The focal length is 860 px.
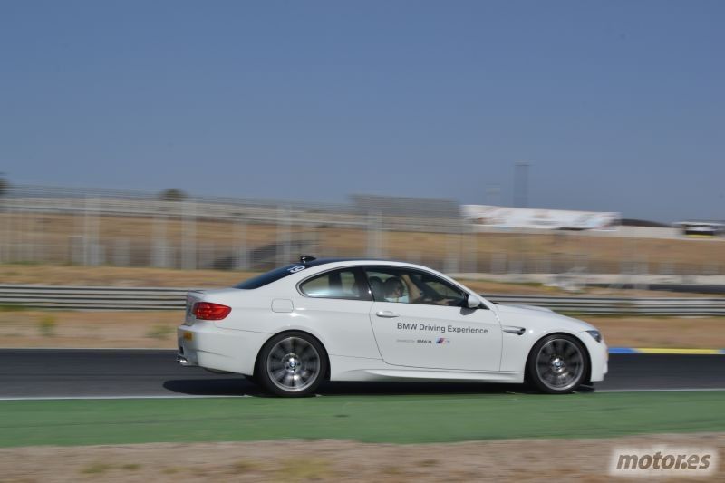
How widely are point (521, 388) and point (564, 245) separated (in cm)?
2609

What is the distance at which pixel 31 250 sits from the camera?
1107 inches

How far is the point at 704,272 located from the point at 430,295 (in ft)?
126

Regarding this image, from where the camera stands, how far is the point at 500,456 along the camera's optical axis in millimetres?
5789

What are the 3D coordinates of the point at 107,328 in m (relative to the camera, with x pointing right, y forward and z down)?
(-5.04, 17.00, 1.72)

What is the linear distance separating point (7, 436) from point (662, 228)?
5096 centimetres

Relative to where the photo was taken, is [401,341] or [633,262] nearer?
[401,341]

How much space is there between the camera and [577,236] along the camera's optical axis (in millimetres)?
34875

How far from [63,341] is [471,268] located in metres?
18.6

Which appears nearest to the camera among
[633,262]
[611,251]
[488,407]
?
[488,407]

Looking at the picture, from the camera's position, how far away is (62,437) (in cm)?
642

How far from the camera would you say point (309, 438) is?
6.39 m

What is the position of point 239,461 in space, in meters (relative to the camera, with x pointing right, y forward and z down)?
(-0.78, 5.50, 1.41)

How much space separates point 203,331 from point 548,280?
2512 cm

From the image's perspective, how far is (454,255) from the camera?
101ft

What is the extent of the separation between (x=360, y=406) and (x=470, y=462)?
2444mm

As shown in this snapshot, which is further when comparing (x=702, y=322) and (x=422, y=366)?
(x=702, y=322)

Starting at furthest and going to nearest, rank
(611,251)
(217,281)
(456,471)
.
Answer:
(611,251) > (217,281) > (456,471)

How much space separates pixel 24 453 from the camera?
5.67 meters

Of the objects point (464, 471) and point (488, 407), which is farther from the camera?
point (488, 407)

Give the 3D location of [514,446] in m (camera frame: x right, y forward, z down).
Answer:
(1.08, 6.12, 1.46)

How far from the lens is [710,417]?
7832 millimetres

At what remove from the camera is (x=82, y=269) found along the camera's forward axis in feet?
89.1
